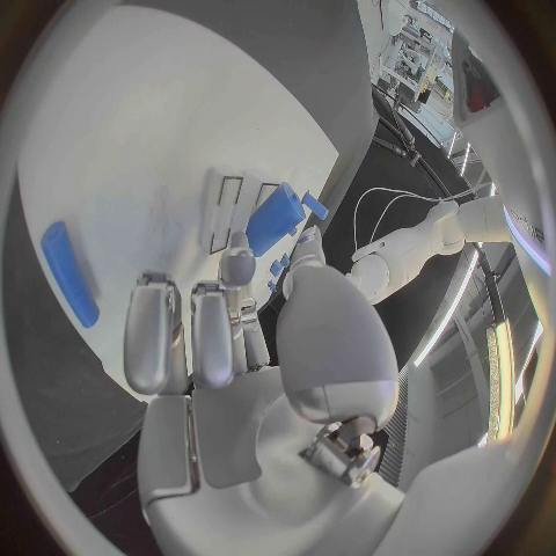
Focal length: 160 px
Is the surface at <301, 174> located more distant from the camera compared to the surface at <396, 172>? no
Is the surface at <249, 225> located more distant from the camera compared to the surface at <172, 184>? yes
Say the depth of the surface at <243, 176>. Answer in a sentence. Judging by eye, the surface at <243, 176> is 10.5 centimeters from the camera.
Compute the depth of the surface at <226, 161> in camera coordinates. Answer in a sentence. The distance from the camera to the surface at <226, 161> is 9.7 centimeters.
